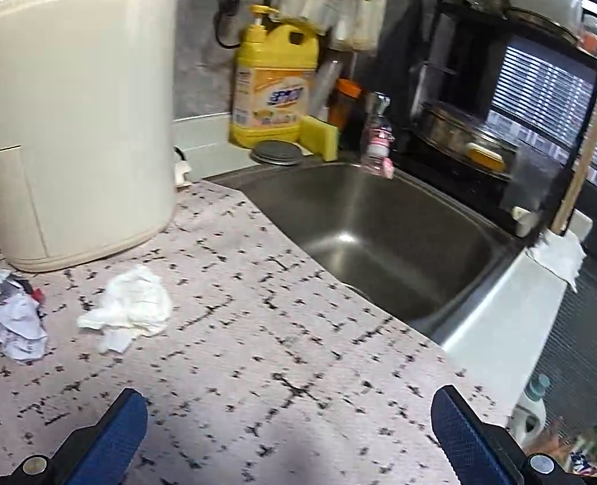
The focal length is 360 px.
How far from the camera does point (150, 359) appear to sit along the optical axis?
0.238 metres

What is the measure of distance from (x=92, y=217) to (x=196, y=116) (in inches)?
13.66

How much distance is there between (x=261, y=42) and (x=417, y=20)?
0.313 meters

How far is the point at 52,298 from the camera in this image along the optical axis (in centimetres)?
26.5

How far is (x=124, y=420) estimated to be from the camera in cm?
8.5

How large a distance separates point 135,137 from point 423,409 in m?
0.315

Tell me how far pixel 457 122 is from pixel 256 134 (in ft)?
1.108

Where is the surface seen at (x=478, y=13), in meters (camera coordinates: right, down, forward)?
(0.303, -0.402, 0.465)

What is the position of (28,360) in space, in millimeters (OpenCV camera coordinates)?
(-207, 83, 206)

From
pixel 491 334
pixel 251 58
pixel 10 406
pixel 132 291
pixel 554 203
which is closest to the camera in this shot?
pixel 10 406

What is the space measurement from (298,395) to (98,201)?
229 millimetres

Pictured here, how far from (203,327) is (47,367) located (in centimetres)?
13.2

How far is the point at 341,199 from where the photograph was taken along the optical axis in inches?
24.54

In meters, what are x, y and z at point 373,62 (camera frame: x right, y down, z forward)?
(0.147, -0.359, 0.638)

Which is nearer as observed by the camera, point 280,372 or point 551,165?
point 280,372

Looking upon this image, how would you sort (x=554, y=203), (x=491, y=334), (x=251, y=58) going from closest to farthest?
(x=491, y=334)
(x=554, y=203)
(x=251, y=58)

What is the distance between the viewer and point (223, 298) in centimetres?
30.0

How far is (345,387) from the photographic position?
0.784 feet

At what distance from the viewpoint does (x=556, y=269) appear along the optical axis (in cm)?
44.8

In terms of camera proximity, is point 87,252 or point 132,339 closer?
point 132,339

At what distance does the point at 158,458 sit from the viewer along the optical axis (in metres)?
0.177

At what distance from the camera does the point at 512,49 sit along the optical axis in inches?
24.18

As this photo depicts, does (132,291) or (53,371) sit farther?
(132,291)
